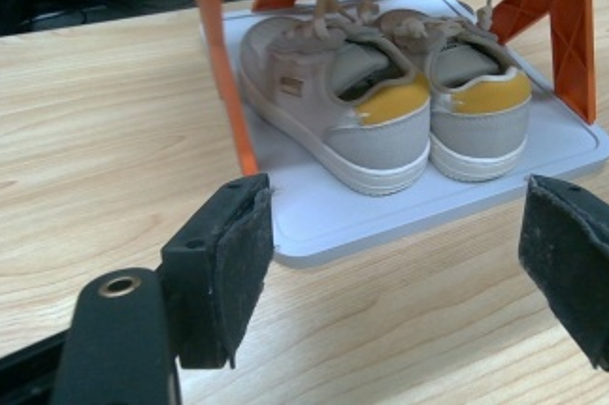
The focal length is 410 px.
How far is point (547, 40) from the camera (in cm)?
38.3
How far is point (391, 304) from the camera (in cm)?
20.6
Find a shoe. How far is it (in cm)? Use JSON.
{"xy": [334, 85], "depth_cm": 21.4}
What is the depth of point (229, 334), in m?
0.072
